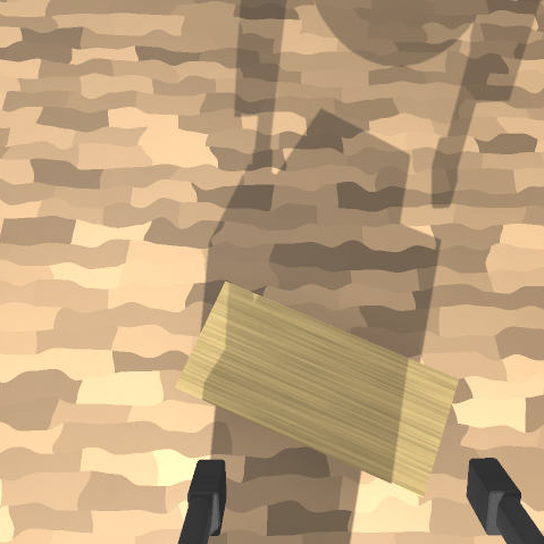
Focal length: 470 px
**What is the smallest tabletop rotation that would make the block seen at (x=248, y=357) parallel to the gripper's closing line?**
23 deg.

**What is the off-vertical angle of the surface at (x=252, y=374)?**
90 deg.

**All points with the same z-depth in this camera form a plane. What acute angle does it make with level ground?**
17 deg.

